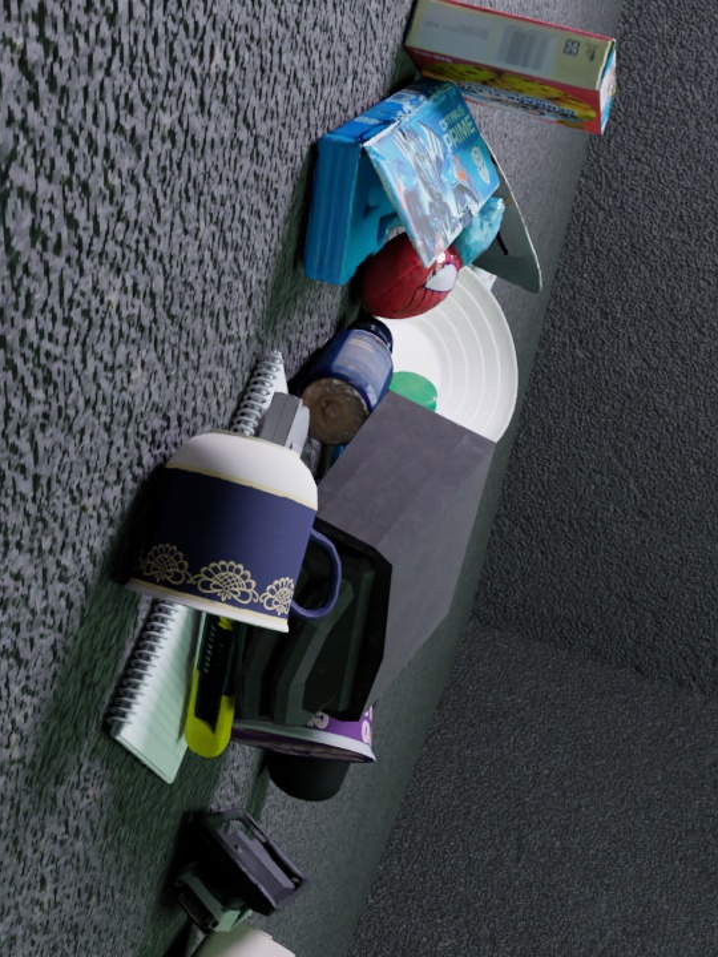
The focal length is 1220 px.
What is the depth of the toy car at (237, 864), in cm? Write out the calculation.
Edge pixels: (186, 817), (272, 914)
Real size ≈ 10.3 cm
Size in pixels = √((272 - 186)² + (914 - 817)²) = 130 px
Depth = focal length × real size / size in pixels = 1220 × 10.3 / 130 = 96.7 cm
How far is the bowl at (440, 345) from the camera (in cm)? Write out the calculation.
Edge pixels: (419, 315), (499, 441)
Real size ≈ 12.7 cm
Size in pixels = √((499 - 419)² + (441 - 315)²) = 149 px
Depth = focal length × real size / size in pixels = 1220 × 12.7 / 149 = 104.0 cm
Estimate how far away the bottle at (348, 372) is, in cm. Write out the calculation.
Edge pixels: (387, 326), (309, 432)
Real size ≈ 9.3 cm
Size in pixels = √((387 - 309)² + (432 - 326)²) = 132 px
Depth = focal length × real size / size in pixels = 1220 × 9.3 / 132 = 86.0 cm
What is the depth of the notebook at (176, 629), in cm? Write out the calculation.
Edge pixels: (271, 349), (140, 763)
Real size ≈ 27.5 cm
Size in pixels = √((271 - 140)² + (763 - 349)²) = 434 px
Depth = focal length × real size / size in pixels = 1220 × 27.5 / 434 = 77.3 cm
